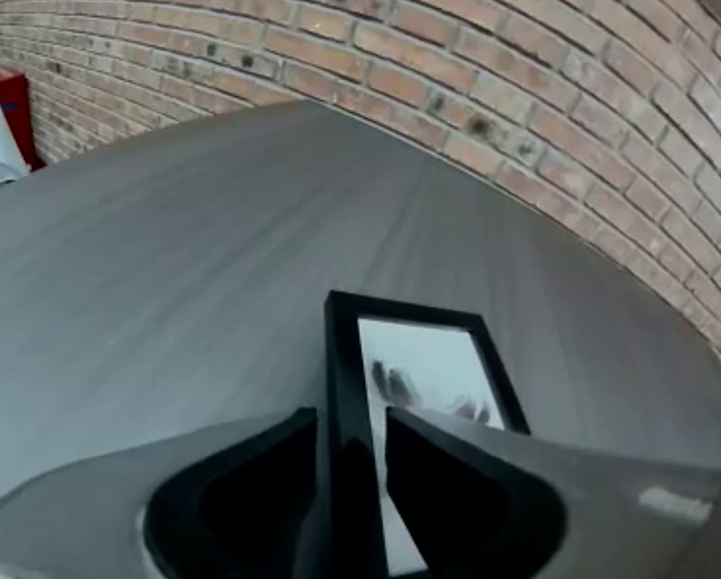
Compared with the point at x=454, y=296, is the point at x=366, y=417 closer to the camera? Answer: Yes.
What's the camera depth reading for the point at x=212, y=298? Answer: 15.9 centimeters.
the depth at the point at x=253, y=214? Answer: 22.2 centimeters.
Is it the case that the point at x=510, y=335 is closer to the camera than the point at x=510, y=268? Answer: Yes.
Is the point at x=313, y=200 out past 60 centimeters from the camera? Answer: No.
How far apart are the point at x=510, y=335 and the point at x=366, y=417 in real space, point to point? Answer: 15.6 centimeters.
